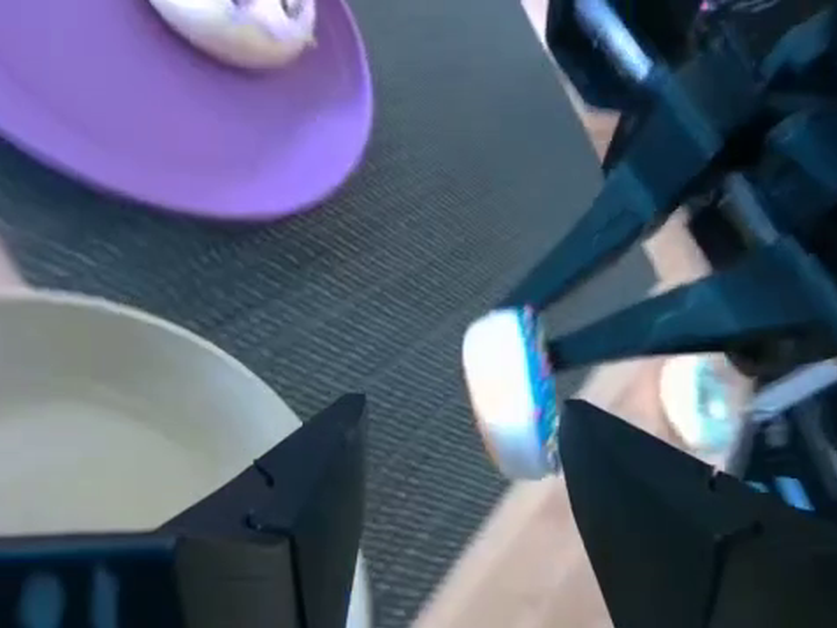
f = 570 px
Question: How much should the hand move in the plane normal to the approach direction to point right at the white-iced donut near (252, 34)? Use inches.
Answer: 3.2 in to the left and 3.4 in up.

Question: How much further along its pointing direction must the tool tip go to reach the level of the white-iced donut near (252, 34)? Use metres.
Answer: About 0.164 m.

